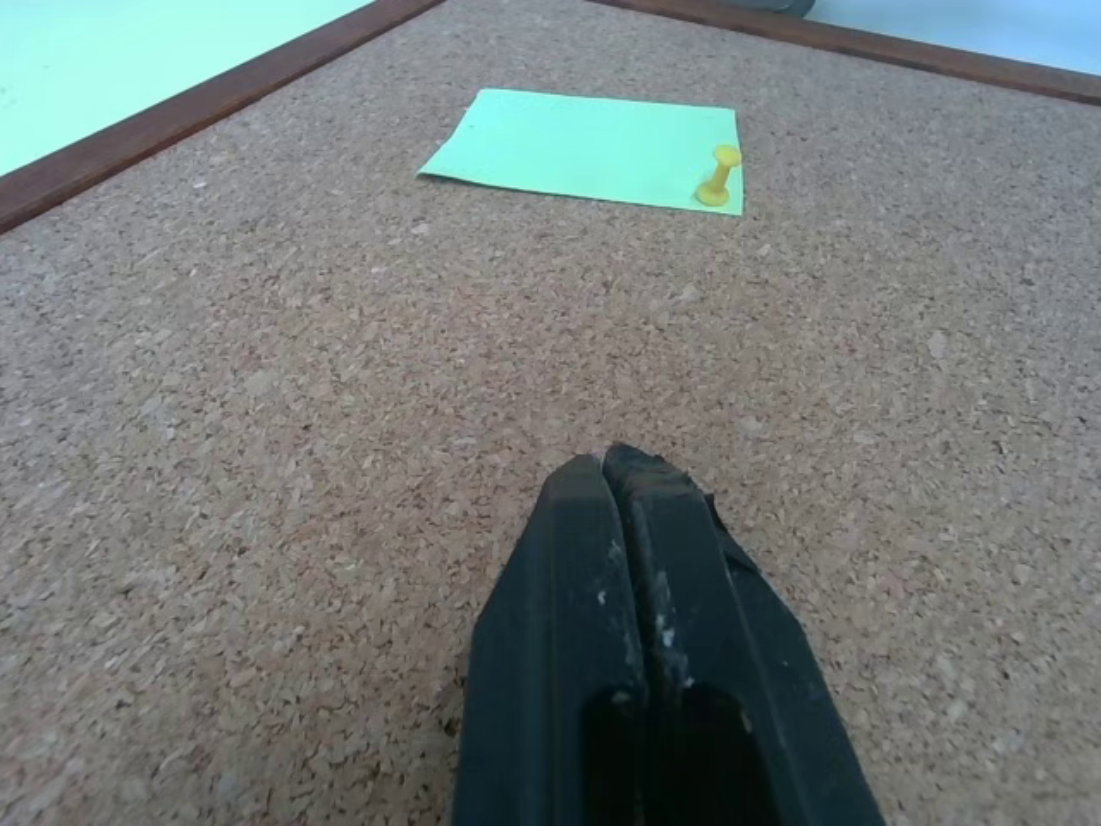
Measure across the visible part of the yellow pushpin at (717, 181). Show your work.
True span ≈ 1.6 cm
Endpoints: (706, 205), (734, 146)
Span in the image = √((734 − 706)² + (205 − 146)²) = 65 px
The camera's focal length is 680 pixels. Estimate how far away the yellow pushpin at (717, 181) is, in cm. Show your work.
Distance = focal length × true span ÷ span in the image = 680 × 1.6 ÷ 65 = 16.7 cm
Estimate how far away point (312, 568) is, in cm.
9.5
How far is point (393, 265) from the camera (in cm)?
14.1
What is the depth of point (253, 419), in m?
0.11
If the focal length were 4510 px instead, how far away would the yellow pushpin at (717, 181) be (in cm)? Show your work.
Distance = focal length × true span ÷ span in the image = 4510 × 1.6 ÷ 65 = 111.0 cm
